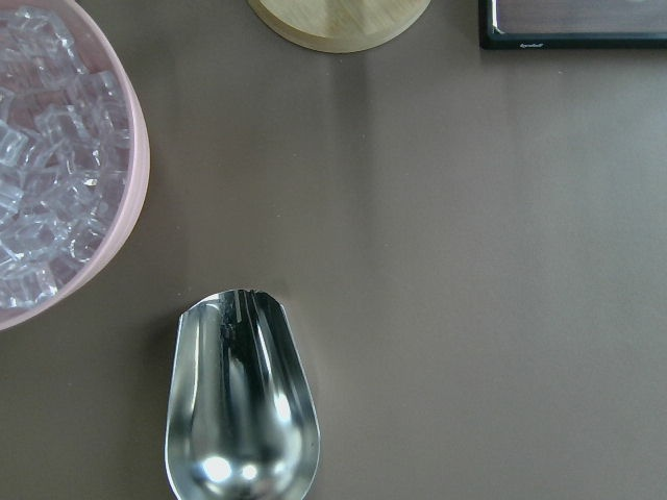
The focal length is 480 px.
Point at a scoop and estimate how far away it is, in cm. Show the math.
Pixel: (242, 440)
Opposite edges: (170, 394), (310, 394)
Apparent size = 310 − 170 = 140 px
Real size ≈ 9.0 cm
Distance = focal length × real size / apparent size = 480 × 9.0 / 140 = 30.9 cm
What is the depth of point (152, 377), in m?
0.341
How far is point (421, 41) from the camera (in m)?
0.346
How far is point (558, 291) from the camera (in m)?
0.345
